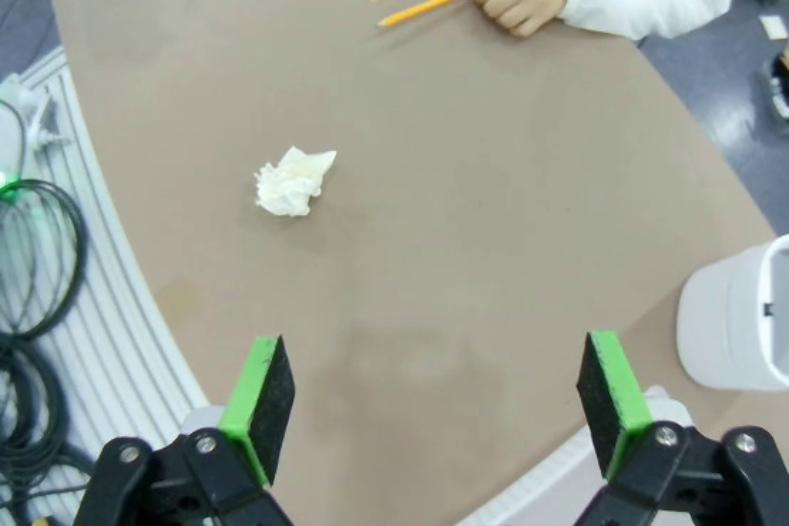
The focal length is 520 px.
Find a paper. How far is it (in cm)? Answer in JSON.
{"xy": [288, 184], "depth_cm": 45.3}
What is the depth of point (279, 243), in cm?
46.7
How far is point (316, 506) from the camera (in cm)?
39.9
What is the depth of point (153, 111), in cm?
49.2
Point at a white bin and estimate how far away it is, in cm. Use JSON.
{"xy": [765, 327], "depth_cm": 35.1}
